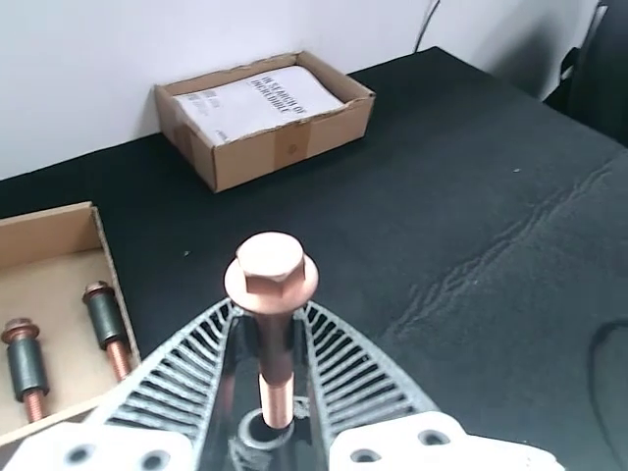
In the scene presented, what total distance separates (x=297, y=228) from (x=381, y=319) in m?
0.102

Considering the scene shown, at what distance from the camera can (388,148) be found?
1.522 ft

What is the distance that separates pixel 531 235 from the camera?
40.6cm

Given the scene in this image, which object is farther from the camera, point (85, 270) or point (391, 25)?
point (391, 25)

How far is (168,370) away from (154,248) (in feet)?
0.851

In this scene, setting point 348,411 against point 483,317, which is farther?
point 483,317

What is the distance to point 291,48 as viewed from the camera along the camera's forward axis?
49.7cm

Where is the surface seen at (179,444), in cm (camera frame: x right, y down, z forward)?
(-2.0, 3.4, 7.0)

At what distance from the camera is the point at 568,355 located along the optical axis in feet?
1.082

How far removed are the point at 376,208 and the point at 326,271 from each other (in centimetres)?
8.9

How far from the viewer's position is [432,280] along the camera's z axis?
35.5cm

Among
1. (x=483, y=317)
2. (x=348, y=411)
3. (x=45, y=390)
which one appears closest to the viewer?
(x=348, y=411)

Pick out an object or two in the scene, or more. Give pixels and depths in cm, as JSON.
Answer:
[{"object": "copper bolt", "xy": [269, 278], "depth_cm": 10.1}]

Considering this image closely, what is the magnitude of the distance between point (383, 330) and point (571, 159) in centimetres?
33.4

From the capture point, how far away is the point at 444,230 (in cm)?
39.5

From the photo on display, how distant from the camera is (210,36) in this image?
0.427 metres

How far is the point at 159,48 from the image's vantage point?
0.405 m

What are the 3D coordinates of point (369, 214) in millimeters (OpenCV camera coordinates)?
(56, -13, 393)
